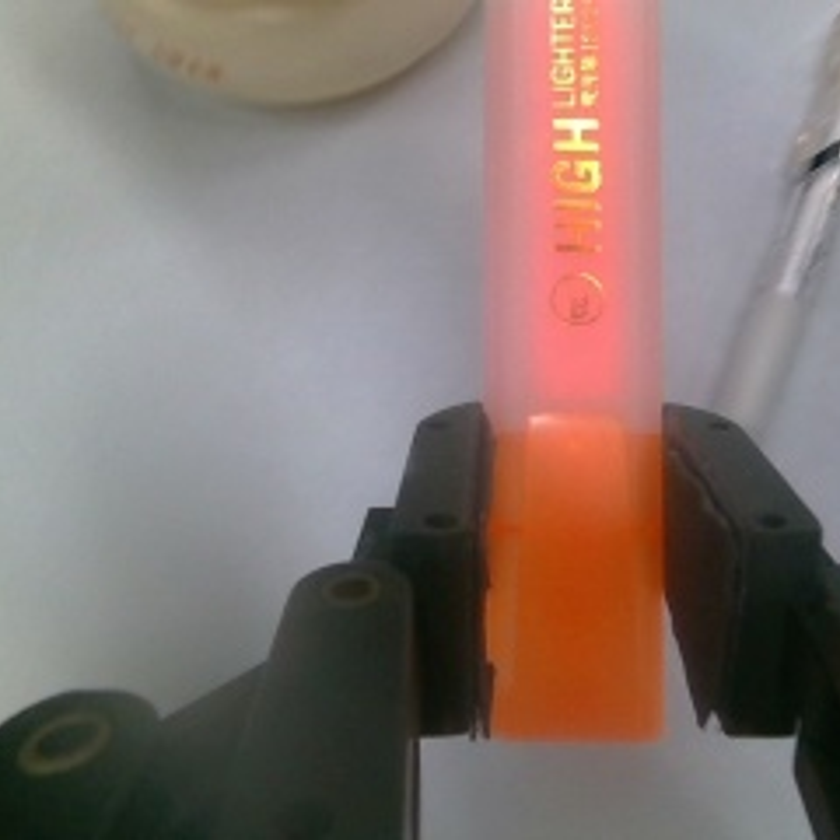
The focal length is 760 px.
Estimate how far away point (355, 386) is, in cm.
17.0
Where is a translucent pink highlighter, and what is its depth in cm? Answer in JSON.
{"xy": [568, 264], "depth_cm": 8.4}
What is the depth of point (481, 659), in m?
0.074
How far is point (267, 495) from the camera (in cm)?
16.4
